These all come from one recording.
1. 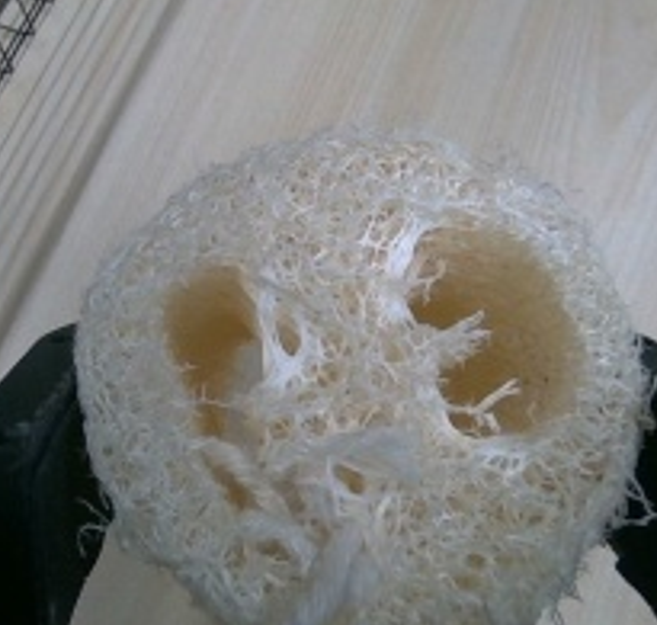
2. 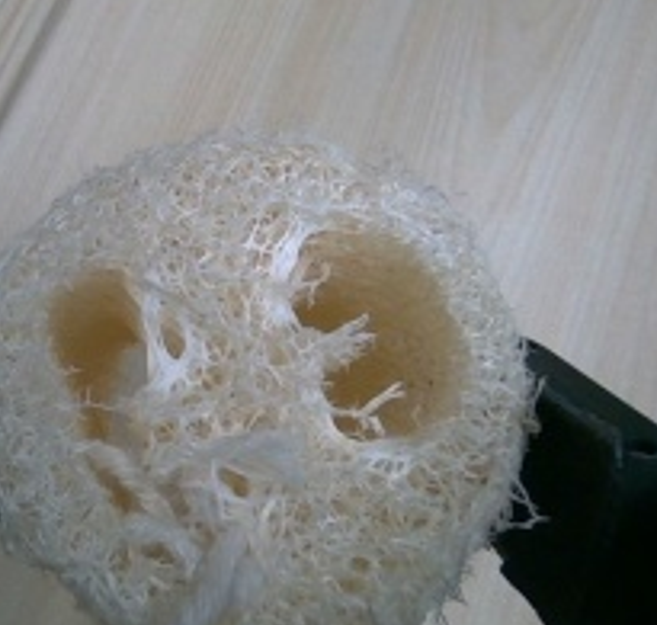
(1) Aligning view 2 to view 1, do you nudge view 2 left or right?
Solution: right
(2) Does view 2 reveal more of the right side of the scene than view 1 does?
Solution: yes
